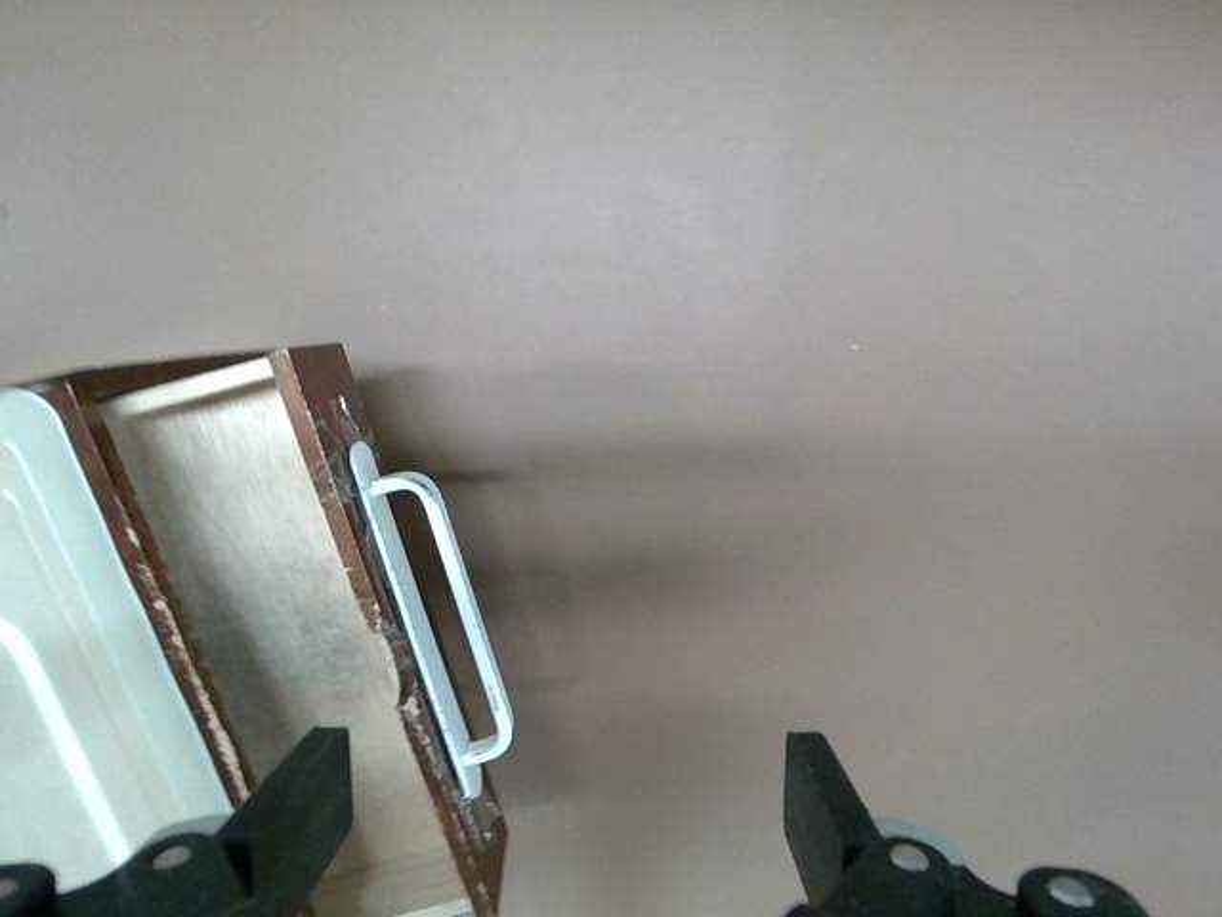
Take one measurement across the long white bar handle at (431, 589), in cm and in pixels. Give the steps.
Actual size ≈ 14.0 cm
Edge pixels: (393, 474), (489, 762)
Size in the image = √((489 − 393)² + (762 − 474)²) = 304 px
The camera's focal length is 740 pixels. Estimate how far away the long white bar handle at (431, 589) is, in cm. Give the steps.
Depth = focal length × actual size / size in the image = 740 × 14.0 / 304 = 34.1 cm
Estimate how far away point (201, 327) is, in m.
0.517
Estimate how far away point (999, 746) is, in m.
0.612
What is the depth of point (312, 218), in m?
0.502
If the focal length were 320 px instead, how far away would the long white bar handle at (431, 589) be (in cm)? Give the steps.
Depth = focal length × actual size / size in the image = 320 × 14.0 / 304 = 14.7 cm
